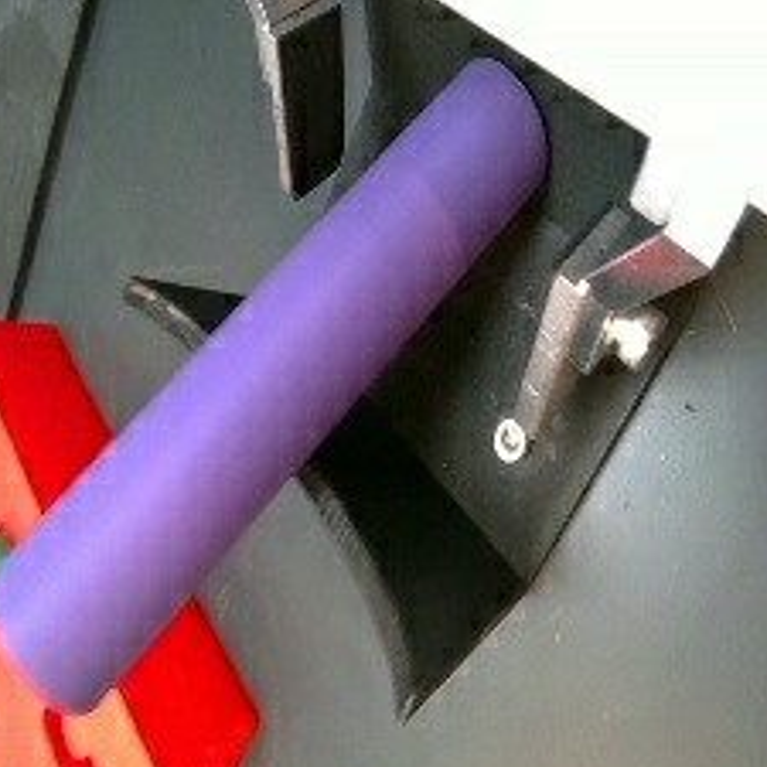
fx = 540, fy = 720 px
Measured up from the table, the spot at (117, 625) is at 10.3 cm.
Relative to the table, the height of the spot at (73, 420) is 1.6 cm.
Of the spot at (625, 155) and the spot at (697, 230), the spot at (697, 230) is higher.
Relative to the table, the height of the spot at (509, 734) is 0.0 cm.
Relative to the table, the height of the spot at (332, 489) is 5.7 cm.
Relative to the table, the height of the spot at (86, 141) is 0.0 cm.
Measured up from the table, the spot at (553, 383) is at 4.1 cm.
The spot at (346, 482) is 5.0 cm above the table.
